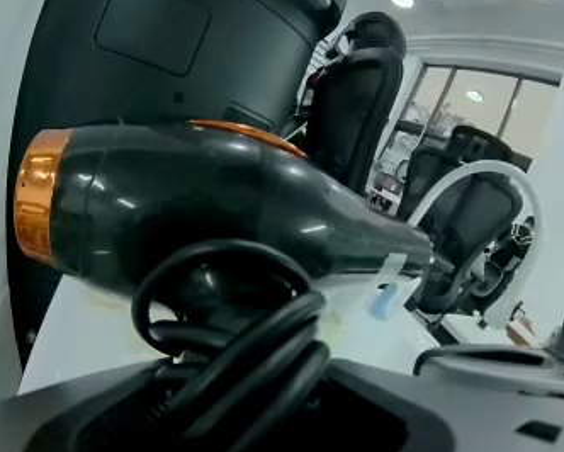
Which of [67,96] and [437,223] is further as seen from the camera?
[437,223]

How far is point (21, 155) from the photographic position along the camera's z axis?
0.935 ft

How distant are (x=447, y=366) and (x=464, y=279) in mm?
1457

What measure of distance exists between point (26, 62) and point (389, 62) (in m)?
0.71

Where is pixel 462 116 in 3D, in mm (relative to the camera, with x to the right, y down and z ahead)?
(4229, -2491, 5223)

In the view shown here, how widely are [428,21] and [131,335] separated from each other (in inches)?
283.40

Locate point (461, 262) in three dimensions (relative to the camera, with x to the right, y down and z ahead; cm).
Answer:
(84.5, 16.5, 110.9)

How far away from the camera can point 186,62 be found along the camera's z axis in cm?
36.0

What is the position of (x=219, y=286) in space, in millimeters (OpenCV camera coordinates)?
(-23, 23, 93)

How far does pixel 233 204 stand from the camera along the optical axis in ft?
0.31

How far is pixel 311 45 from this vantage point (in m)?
0.51

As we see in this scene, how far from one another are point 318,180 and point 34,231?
121 mm

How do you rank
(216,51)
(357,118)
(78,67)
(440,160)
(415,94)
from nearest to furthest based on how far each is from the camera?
(78,67) < (216,51) < (357,118) < (440,160) < (415,94)

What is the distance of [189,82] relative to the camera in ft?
1.25

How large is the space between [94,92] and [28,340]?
0.57m

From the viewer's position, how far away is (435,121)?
573.5 centimetres

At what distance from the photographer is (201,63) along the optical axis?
0.38 meters

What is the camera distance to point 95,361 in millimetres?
170

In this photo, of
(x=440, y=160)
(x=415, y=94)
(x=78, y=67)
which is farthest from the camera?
(x=415, y=94)

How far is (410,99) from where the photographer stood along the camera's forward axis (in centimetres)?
624.9

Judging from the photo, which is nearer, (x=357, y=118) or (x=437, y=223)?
(x=357, y=118)

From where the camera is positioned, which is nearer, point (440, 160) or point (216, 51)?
point (216, 51)

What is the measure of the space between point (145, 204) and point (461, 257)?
136.3cm
